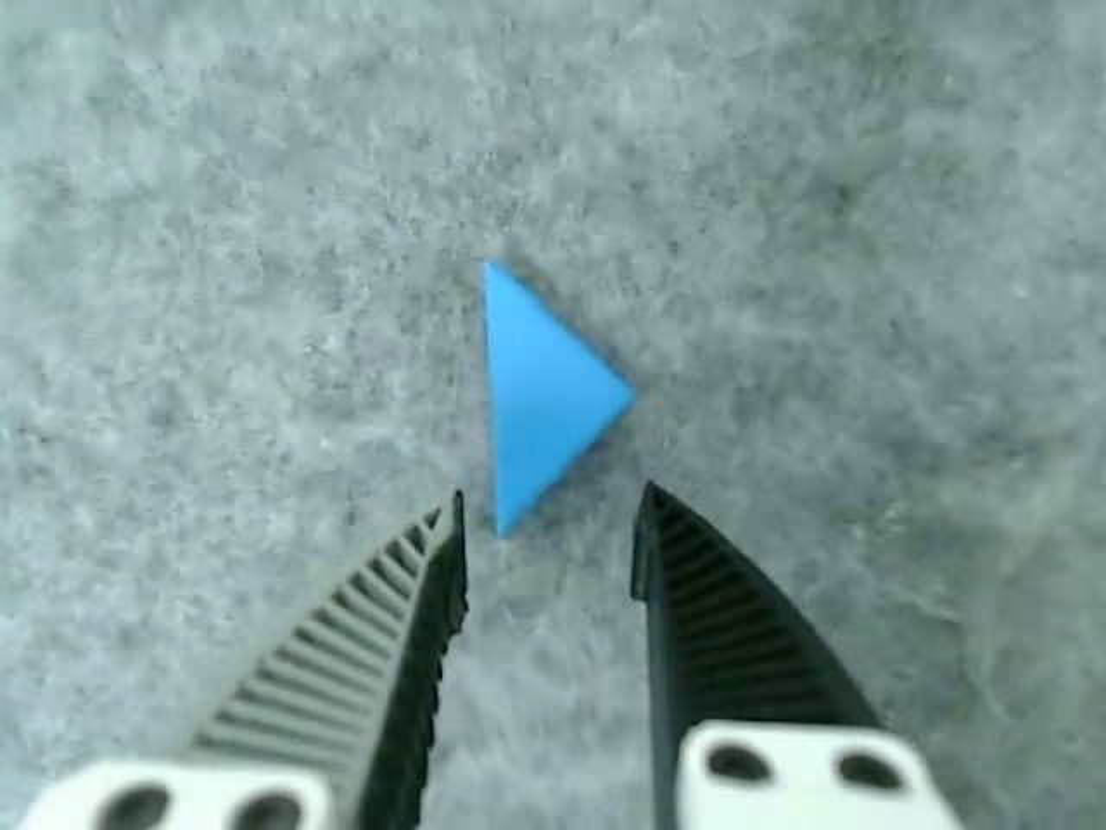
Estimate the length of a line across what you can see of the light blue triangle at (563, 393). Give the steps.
True size ~ 2.3 cm
Endpoints: (490, 398), (632, 390)
Apparent size = sqrt((632 - 490)**2 + (398 - 390)**2) = 142 px
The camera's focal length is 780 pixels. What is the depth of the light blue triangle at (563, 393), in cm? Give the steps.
Distance = focal length * true size / apparent size = 780 * 2.3 / 142 = 12.6 cm
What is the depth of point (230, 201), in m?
0.13
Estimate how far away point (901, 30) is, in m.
0.13
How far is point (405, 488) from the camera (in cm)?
13.6
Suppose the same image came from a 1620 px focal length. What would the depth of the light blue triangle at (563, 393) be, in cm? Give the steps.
Distance = focal length * true size / apparent size = 1620 * 2.3 / 142 = 26.2 cm
